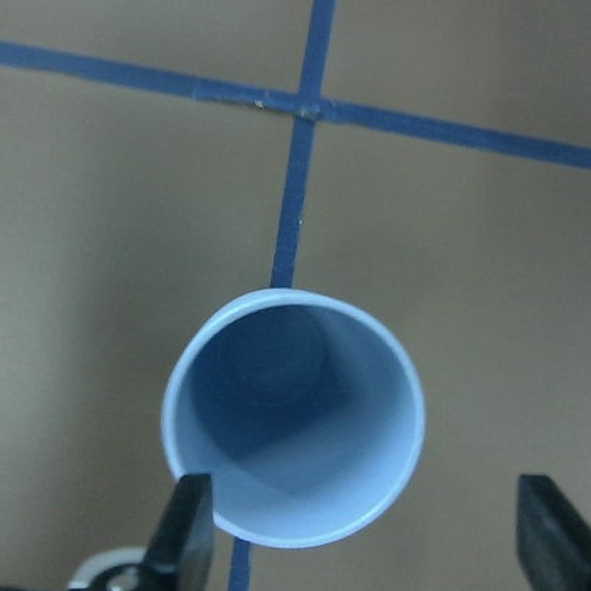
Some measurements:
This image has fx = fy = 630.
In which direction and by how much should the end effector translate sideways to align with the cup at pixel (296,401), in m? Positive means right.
-0.021
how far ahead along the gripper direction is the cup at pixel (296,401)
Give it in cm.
13.4
